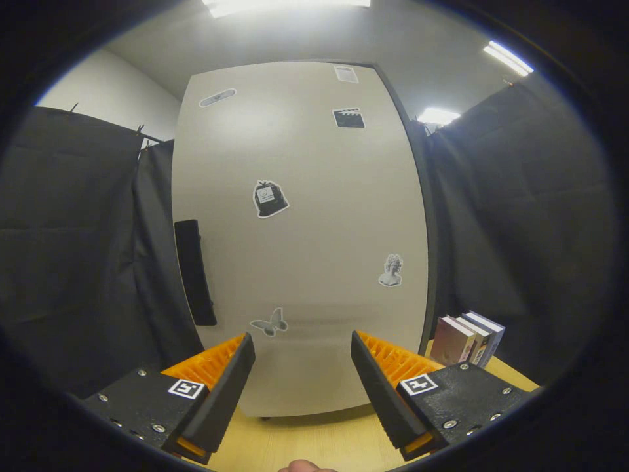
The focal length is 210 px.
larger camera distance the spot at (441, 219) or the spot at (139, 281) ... the spot at (441, 219)
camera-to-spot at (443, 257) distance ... 0.880 m
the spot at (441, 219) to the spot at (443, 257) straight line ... 0.208 m
